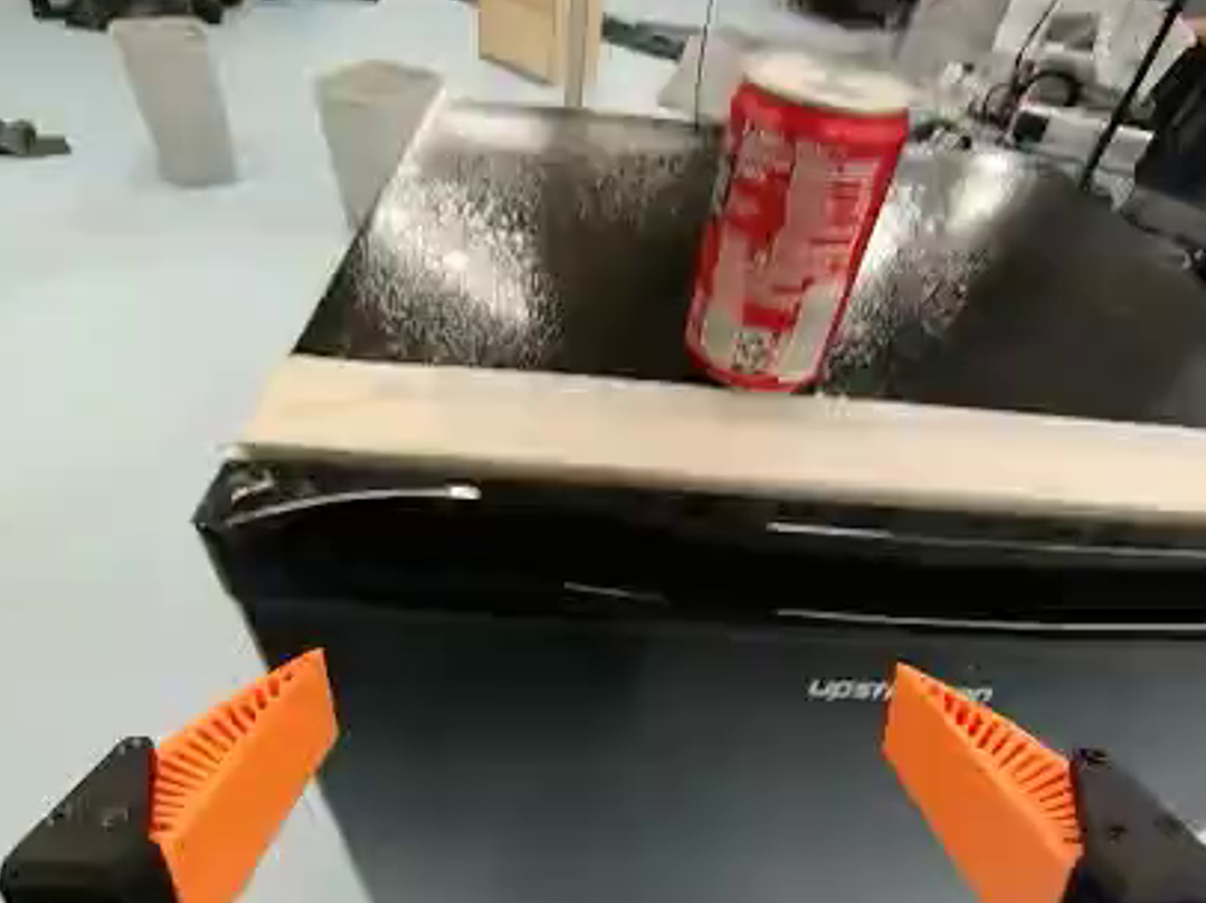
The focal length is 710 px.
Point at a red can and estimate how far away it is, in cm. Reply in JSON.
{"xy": [815, 129], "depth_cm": 21.1}
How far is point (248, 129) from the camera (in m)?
2.534
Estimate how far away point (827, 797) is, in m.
0.344
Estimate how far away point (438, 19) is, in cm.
396.7
